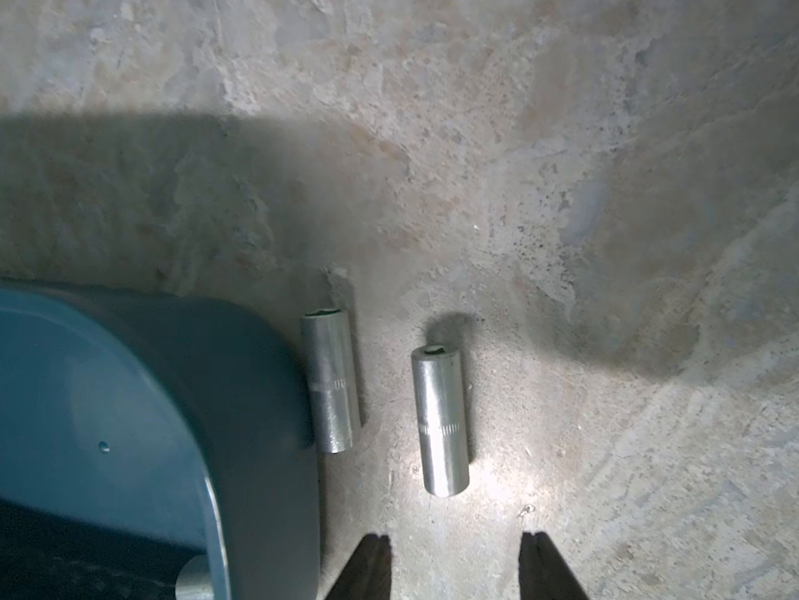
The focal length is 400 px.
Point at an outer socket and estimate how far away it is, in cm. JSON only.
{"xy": [436, 359], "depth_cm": 12.7}
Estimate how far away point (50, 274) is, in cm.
16.8
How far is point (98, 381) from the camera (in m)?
0.17
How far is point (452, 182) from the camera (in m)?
0.13
